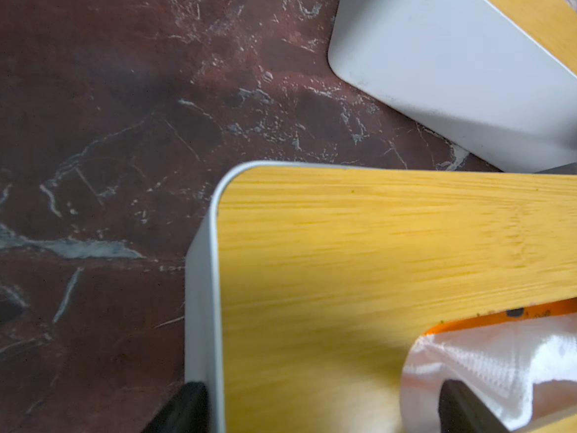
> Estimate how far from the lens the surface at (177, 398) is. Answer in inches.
Roughly 3.5 in.
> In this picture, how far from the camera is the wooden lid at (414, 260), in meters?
0.097 m.
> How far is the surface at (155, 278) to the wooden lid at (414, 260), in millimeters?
Looks like 120 mm.
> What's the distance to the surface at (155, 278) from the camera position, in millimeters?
Roughly 163 mm from the viewpoint.
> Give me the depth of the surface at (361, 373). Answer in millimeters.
Somewhere near 87 mm.
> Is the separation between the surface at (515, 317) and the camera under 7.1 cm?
no
